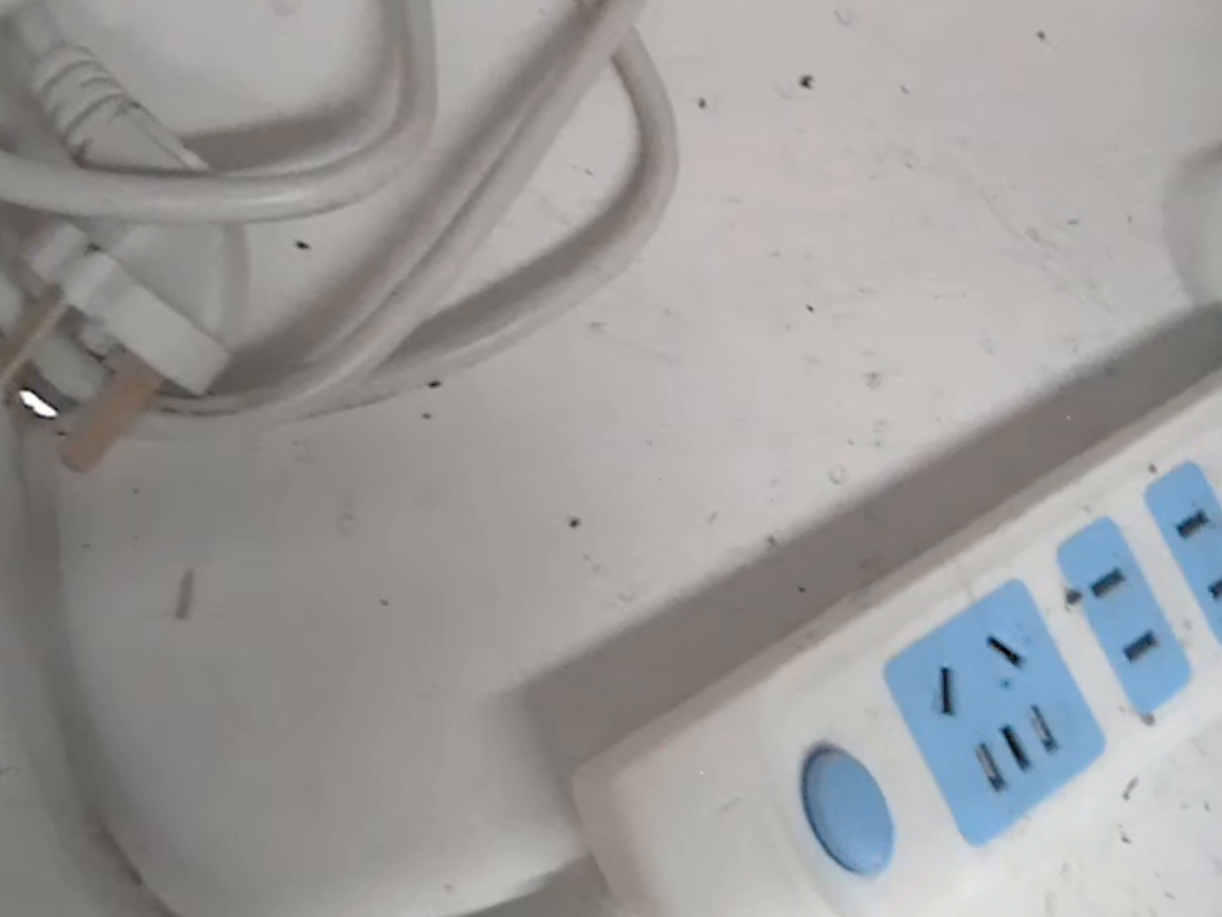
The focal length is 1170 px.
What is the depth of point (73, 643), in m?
0.190
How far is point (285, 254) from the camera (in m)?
0.213
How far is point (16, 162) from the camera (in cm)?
17.0
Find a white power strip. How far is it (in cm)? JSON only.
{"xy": [1005, 669], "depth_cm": 21.0}
